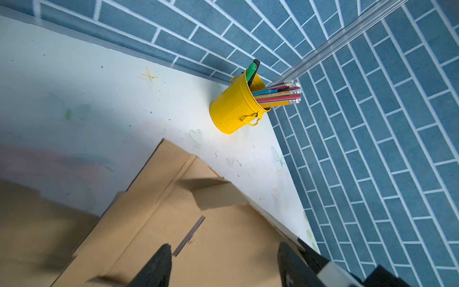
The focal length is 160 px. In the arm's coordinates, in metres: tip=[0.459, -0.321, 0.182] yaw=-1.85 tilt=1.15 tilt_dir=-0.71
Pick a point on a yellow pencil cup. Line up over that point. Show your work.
Yellow pencil cup: at (235, 109)
Going straight down, the gripper lands at: (127, 253)
Gap right in the picture ~ 0.127 m
Gap up in the picture ~ 0.257 m
Picture right, in the arm's axes = (cos(yaw), sin(yaw)) = (cos(-1.85), sin(-1.85)) = (-0.276, -0.961)
Picture up, in the arm's axes = (-sin(yaw), cos(yaw)) = (0.961, -0.276)
Move = gap right * picture right + gap up * picture up = 0.127 * (-0.276, -0.961) + 0.257 * (0.961, -0.276) = (0.212, -0.193) m
New position = tip + move = (0.459, -0.321) + (0.212, -0.193) = (0.671, -0.514) m
Distance to move = sqrt(0.212**2 + (-0.193)**2) = 0.287 m
Lined up before moving (within 0.02 m)? 0.287 >= 0.02, so no
